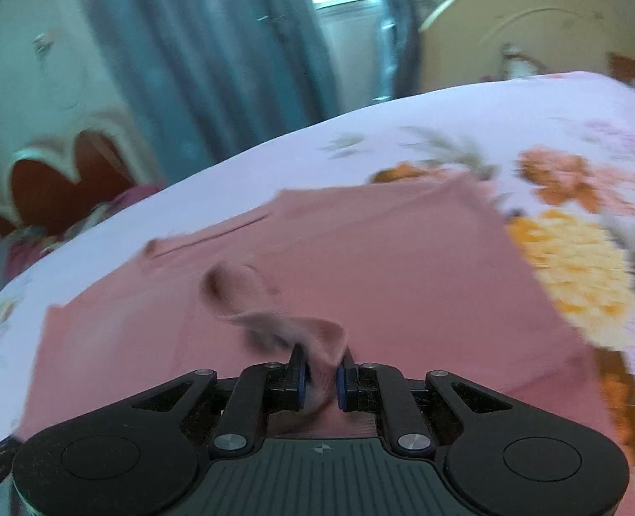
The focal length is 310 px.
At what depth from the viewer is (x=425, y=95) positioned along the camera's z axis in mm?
430

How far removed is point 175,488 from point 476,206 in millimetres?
243

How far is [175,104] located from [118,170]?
0.44 m

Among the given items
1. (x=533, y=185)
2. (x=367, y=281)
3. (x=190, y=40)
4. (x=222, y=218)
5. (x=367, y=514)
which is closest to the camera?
(x=367, y=514)

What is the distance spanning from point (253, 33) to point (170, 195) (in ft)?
2.84

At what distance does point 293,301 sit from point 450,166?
0.21 metres

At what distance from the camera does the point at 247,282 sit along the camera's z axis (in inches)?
6.79

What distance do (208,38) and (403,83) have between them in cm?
76.4

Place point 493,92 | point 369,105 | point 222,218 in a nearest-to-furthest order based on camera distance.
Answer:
point 222,218 < point 493,92 < point 369,105

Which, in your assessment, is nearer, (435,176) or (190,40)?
(435,176)

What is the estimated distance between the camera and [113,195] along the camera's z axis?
4.188 feet

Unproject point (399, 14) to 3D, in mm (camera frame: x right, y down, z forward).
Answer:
(295, -907, 865)

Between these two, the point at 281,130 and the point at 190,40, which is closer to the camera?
the point at 190,40

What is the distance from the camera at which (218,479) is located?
0.143 ft

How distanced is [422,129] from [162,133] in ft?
3.74

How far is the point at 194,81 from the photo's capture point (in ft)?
3.30

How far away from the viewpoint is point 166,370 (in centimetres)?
18.5

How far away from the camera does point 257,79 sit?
104.4 cm

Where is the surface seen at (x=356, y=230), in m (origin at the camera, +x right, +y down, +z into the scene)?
(0.030, -0.021, 0.238)

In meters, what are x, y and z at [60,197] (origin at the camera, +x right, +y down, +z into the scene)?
(-1.338, -0.337, 1.199)

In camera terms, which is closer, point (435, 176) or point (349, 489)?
point (349, 489)

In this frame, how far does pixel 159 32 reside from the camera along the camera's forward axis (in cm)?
83.8

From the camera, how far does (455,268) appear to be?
18.1cm
